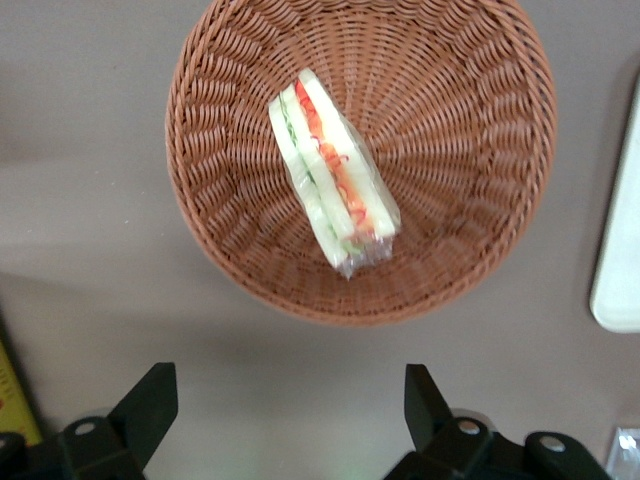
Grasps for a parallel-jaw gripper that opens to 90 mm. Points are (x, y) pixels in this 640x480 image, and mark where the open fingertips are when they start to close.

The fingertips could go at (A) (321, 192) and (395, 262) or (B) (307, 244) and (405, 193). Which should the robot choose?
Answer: B

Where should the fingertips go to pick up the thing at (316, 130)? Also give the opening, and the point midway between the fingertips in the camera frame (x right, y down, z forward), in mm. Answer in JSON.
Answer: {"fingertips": [[290, 235], [399, 161]], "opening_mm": 89, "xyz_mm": [13, -30, 261]}

